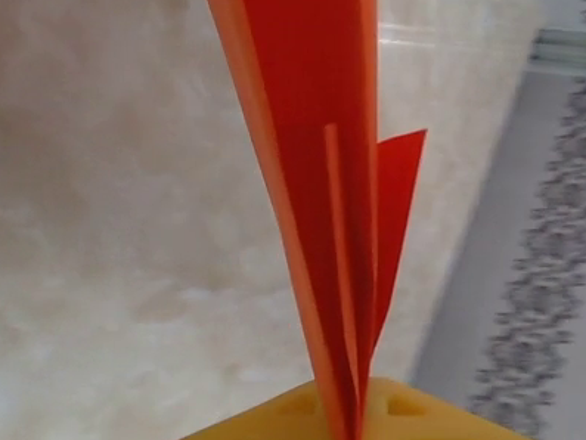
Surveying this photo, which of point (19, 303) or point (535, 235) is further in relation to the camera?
point (535, 235)

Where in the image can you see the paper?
[290, 49]

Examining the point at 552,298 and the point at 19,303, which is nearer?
the point at 19,303

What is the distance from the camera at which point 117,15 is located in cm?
18.6

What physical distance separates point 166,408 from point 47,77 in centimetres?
14.3

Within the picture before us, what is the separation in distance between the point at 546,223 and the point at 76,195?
519 millimetres

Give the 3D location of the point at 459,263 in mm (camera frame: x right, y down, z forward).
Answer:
(177, 46, 604)

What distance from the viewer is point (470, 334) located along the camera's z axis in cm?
56.9

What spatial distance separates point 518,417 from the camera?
1.703ft

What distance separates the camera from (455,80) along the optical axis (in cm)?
43.0

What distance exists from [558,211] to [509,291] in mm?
101

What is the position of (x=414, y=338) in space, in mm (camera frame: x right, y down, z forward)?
(102, 99, 486)

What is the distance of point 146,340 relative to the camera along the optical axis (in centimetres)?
23.2

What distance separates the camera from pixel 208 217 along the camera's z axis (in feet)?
0.801

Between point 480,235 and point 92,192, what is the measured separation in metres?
0.493

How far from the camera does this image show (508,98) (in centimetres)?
55.6

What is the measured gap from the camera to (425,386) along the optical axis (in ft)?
1.852

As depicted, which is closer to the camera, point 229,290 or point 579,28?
point 229,290
